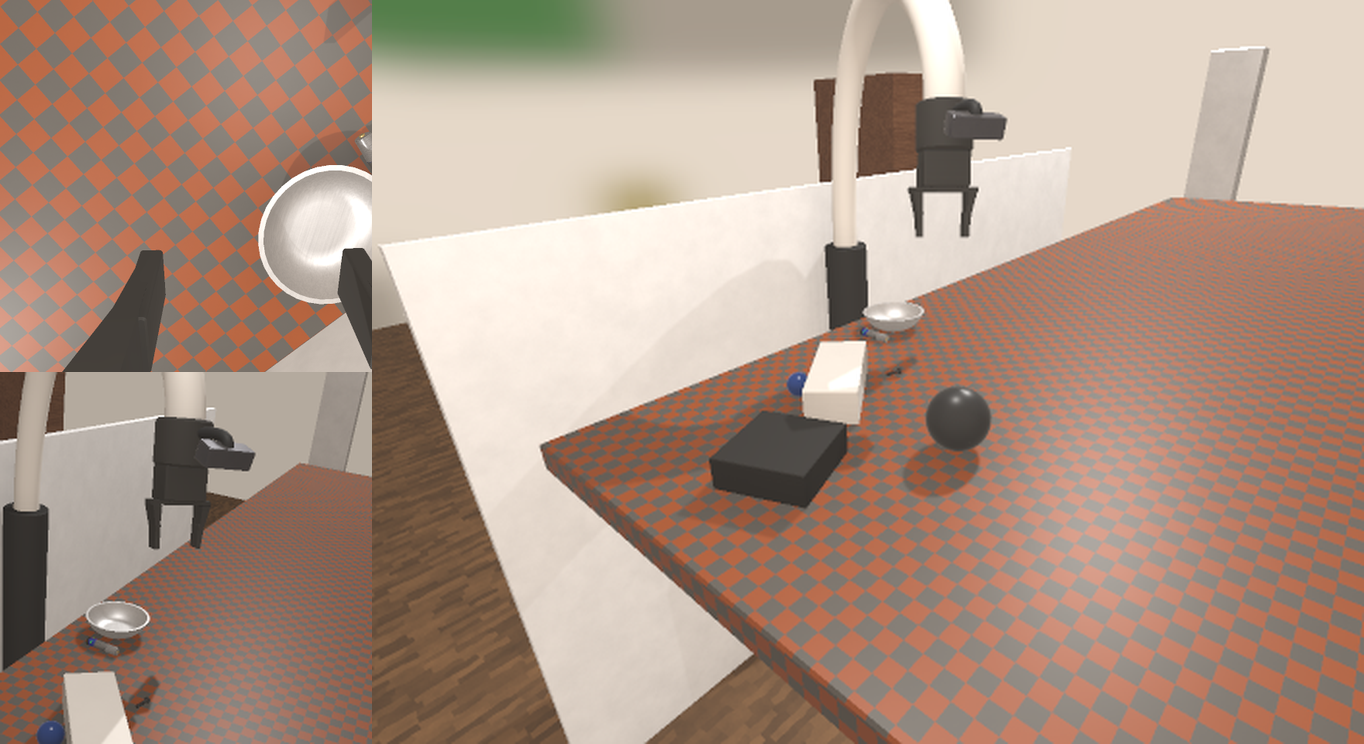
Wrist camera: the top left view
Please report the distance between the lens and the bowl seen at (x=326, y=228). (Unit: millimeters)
It's 247 mm away.
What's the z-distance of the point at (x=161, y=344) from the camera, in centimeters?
I'd estimate 27.0 cm.
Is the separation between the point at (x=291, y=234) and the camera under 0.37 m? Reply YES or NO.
YES.
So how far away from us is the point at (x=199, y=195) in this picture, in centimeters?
Around 24.9 cm.
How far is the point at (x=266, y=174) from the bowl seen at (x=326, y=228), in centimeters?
Estimated: 5.1 cm.
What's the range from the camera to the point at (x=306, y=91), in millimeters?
It's roughly 235 mm from the lens.
